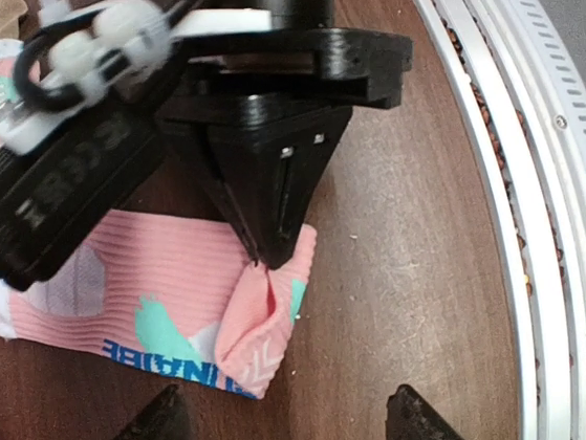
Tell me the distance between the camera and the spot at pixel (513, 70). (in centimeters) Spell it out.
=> Twenty-one centimetres
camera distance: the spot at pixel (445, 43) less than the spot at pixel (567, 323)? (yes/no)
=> No
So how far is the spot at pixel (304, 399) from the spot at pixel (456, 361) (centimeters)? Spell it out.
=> Eight centimetres
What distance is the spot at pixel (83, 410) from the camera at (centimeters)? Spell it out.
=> Sixteen centimetres
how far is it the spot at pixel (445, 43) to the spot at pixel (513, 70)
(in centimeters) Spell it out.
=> Six centimetres
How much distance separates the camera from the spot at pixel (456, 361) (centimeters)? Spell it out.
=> Seventeen centimetres
